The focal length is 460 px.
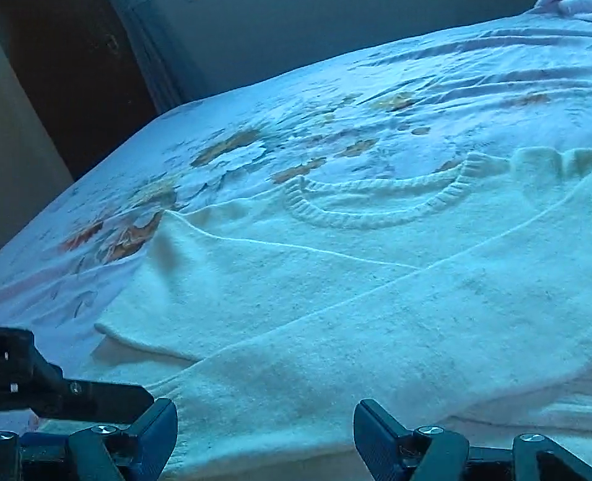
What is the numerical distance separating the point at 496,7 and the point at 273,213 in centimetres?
160.0

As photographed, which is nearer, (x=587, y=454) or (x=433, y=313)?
(x=587, y=454)

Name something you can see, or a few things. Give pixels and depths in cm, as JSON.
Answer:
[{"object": "sweater", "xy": [391, 291], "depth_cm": 25.2}, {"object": "dark door", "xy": [50, 25], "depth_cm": 202.8}]

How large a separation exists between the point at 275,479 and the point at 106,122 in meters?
2.450

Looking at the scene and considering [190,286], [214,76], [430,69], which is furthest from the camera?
[214,76]

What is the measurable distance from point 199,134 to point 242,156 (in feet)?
1.133

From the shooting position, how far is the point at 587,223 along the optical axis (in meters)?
0.228

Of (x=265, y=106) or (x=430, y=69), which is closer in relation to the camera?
(x=430, y=69)

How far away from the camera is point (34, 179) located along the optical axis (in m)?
2.403

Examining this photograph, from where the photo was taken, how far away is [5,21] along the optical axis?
6.816ft

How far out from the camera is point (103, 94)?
7.180 feet

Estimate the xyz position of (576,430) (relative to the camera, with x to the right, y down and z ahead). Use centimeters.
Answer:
(11.0, 6.8, 14.3)

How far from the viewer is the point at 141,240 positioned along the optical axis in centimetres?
50.4

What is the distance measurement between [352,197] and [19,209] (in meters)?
2.516

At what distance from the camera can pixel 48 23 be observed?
202.0 cm

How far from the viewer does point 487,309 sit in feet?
0.682

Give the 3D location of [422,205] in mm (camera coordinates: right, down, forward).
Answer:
(92, -27, 332)

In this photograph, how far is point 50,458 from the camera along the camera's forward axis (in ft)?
0.254
